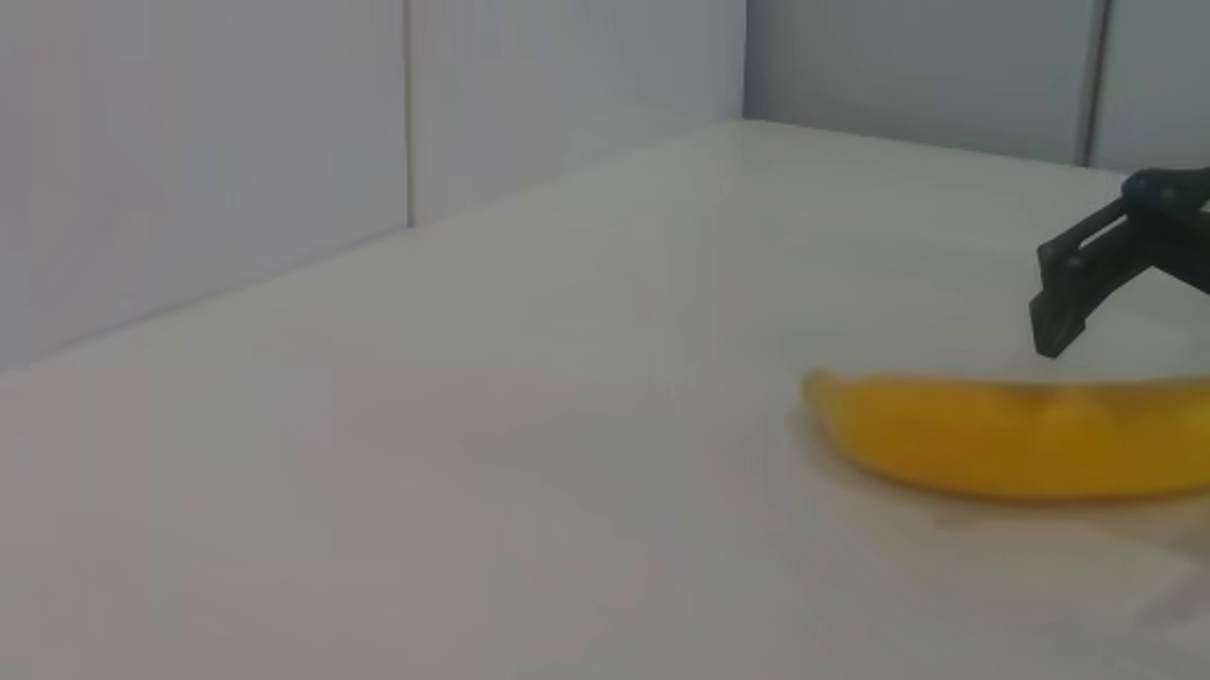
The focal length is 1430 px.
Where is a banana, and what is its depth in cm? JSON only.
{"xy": [975, 438], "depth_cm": 47.4}
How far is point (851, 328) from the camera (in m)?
0.623
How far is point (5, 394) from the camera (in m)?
0.534
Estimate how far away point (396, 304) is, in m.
0.638
